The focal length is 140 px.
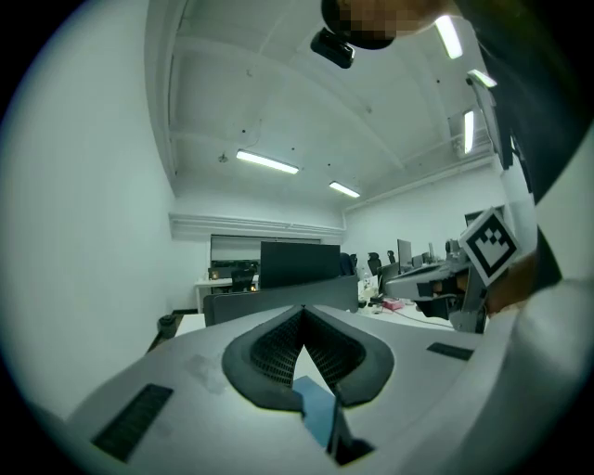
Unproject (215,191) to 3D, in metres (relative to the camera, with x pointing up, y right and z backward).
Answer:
(1.067, -1.992, -2.989)

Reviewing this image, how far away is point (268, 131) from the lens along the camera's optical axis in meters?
2.239

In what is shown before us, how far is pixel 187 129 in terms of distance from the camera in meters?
1.732

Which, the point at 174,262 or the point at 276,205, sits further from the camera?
the point at 276,205

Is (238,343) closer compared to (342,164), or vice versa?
(238,343)

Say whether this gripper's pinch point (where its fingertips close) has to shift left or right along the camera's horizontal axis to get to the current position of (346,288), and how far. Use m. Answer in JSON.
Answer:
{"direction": "right", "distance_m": 0.264}

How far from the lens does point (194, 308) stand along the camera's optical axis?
244.2cm

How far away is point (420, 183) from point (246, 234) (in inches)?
194.83

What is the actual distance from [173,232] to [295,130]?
3338 millimetres

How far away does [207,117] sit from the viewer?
1.692 metres

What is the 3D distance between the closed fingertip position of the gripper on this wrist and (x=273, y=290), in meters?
0.453

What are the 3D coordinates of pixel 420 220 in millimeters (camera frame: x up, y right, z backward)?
(430, 3316, -3112)

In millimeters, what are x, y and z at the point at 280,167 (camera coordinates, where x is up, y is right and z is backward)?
(1301, -347, -2486)

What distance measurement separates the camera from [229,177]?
3.231 metres

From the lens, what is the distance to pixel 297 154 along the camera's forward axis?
289.8 centimetres

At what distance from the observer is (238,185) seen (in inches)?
131.15

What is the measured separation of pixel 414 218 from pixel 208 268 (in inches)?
207.19

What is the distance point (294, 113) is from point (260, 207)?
2.284m

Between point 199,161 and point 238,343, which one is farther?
point 199,161

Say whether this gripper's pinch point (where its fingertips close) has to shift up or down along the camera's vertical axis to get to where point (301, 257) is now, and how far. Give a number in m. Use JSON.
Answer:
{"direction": "down", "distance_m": 0.063}

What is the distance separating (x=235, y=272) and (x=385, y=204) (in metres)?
4.534

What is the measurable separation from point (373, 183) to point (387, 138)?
1.872m

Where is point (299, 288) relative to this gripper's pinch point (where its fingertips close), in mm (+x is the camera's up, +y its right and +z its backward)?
(-177, -7, -477)

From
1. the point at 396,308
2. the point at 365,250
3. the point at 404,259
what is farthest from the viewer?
the point at 365,250

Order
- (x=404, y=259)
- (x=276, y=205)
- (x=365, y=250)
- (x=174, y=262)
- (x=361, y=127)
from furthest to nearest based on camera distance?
(x=365, y=250)
(x=276, y=205)
(x=174, y=262)
(x=361, y=127)
(x=404, y=259)

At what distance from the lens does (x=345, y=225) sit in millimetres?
5065

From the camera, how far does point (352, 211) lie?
4.944 meters
